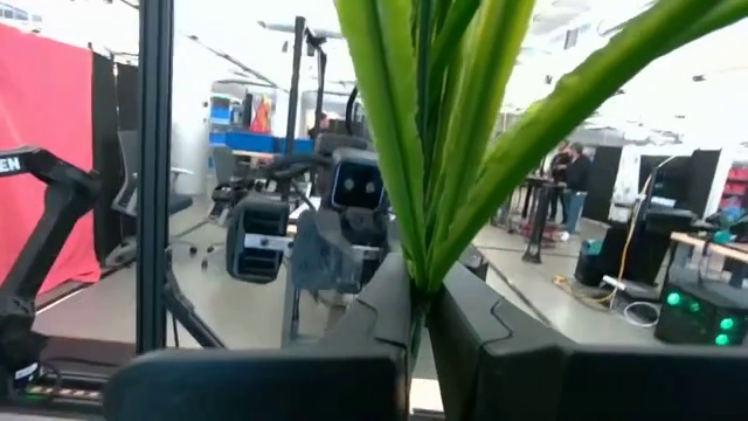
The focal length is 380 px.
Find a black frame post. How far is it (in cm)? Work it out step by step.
Location: (157, 16)
Opposite edges: (138, 176), (168, 176)
Size in the image = 168 - 138 = 30 px
Actual size: about 4.2 cm
Depth = focal length * actual size / size in the image = 380 * 4.2 / 30 = 53.2 cm
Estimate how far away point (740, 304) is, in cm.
252.2
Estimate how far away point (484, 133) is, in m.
0.080
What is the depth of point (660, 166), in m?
3.403
